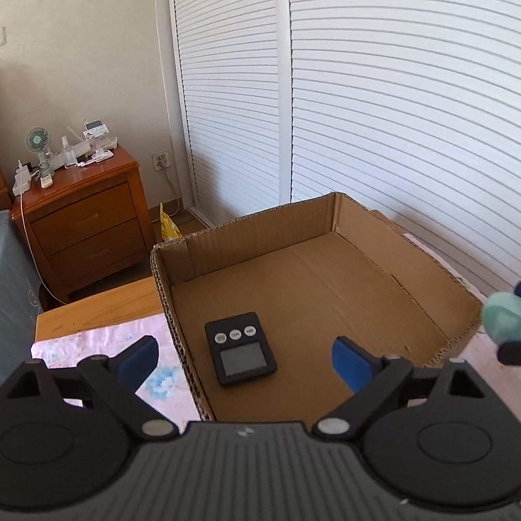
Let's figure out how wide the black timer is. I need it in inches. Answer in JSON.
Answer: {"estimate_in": 2.0}
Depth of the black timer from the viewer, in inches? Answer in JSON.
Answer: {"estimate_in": 10.2}
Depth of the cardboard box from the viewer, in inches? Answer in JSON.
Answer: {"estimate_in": 9.7}
